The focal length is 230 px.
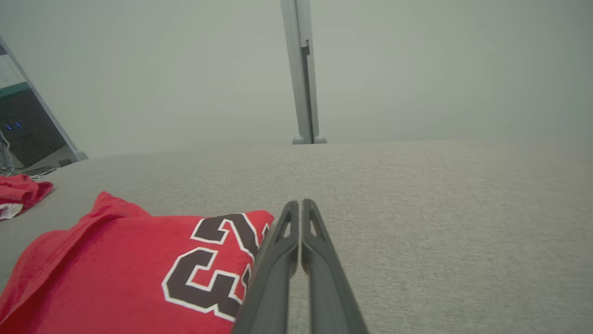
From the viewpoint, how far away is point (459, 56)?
536 mm

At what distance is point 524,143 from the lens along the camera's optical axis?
0.332 meters

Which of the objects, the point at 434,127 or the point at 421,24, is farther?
the point at 434,127

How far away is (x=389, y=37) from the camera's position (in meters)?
0.542

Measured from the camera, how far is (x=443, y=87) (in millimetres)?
583

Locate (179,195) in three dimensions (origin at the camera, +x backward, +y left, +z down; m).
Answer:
(-0.310, 0.159, 0.014)

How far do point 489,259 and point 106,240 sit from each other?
12.76 inches

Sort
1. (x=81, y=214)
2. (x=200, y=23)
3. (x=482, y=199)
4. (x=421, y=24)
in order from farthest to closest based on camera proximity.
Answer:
1. (x=200, y=23)
2. (x=421, y=24)
3. (x=81, y=214)
4. (x=482, y=199)

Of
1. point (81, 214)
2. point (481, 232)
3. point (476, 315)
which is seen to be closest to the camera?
point (476, 315)

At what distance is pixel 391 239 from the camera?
0.209 m

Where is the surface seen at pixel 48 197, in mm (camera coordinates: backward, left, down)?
(-375, 424, 20)

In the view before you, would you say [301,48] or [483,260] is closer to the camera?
[483,260]

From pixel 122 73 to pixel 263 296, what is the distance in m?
0.954

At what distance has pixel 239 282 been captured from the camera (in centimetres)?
16.5

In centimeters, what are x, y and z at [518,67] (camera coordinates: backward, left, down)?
(-52.1, -53.5, -28.5)

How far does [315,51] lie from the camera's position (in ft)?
1.947

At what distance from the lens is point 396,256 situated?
0.639 ft

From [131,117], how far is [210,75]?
1.238ft

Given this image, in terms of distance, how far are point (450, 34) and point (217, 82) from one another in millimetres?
627

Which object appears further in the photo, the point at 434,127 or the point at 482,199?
the point at 434,127

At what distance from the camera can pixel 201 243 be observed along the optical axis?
0.605 ft

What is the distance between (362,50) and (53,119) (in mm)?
1200

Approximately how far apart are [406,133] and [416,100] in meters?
0.098
